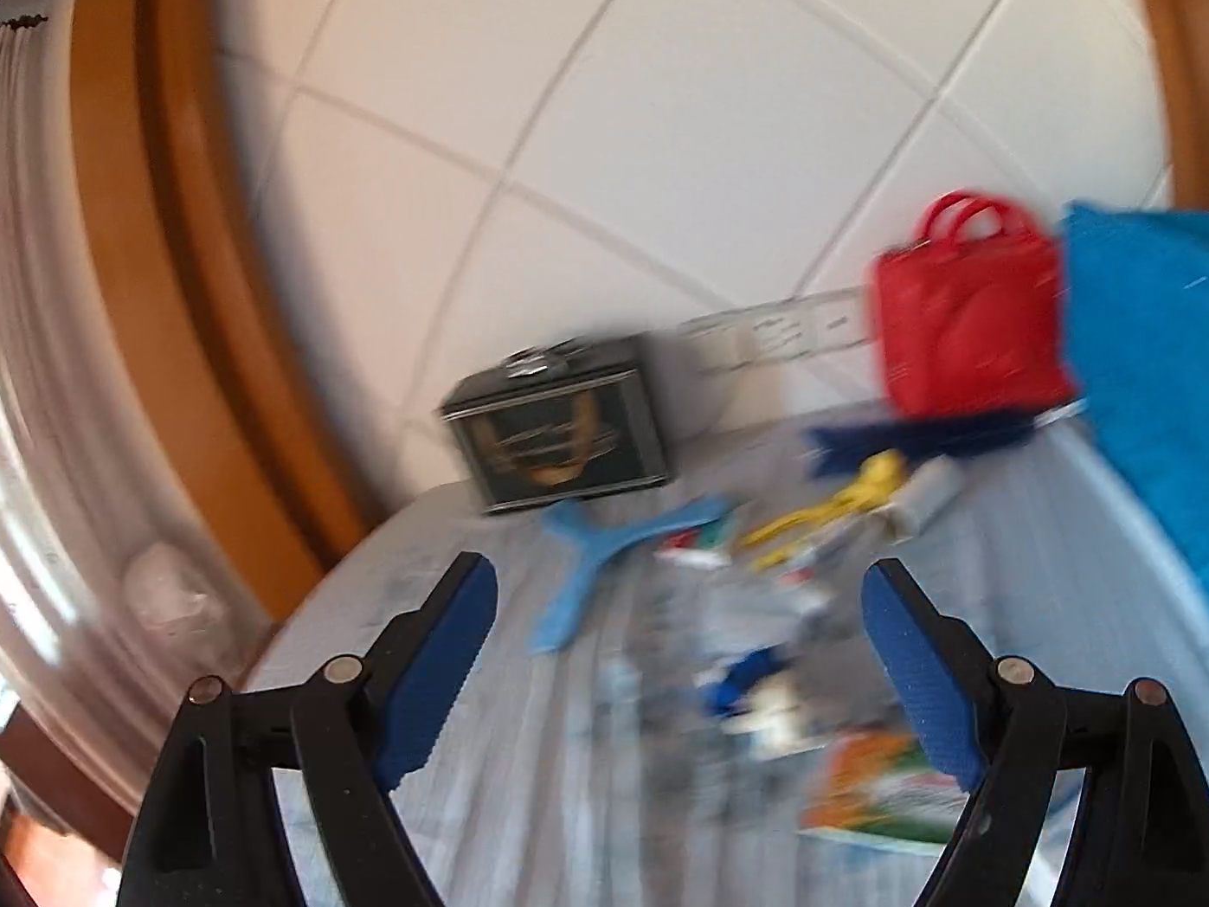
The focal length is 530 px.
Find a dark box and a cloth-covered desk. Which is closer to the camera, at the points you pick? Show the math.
Dark box: pixel (558, 429), depth ≈ 65.2 cm
Cloth-covered desk: pixel (519, 784), depth ≈ 35.1 cm
Compare the depths: 35.1 < 65.2
Answer: cloth-covered desk
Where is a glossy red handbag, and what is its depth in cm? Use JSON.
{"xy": [969, 325], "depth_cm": 53.8}
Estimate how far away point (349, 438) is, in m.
0.806
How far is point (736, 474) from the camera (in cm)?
67.9
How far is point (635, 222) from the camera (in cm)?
65.2
